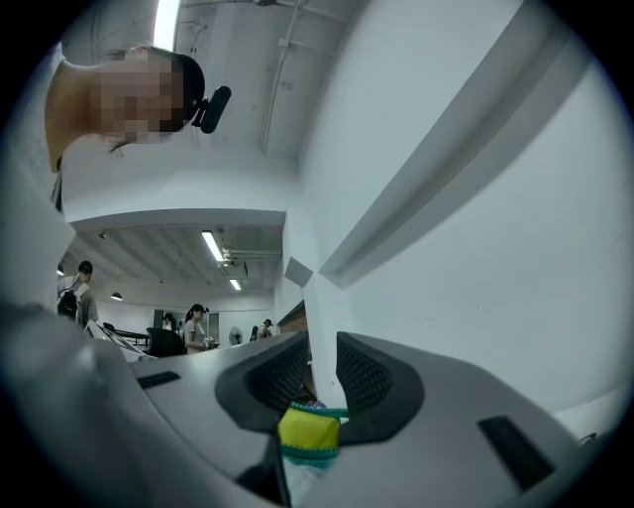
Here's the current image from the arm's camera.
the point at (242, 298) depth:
19.5 ft
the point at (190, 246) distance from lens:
11.5 ft
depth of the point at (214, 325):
17.0 ft
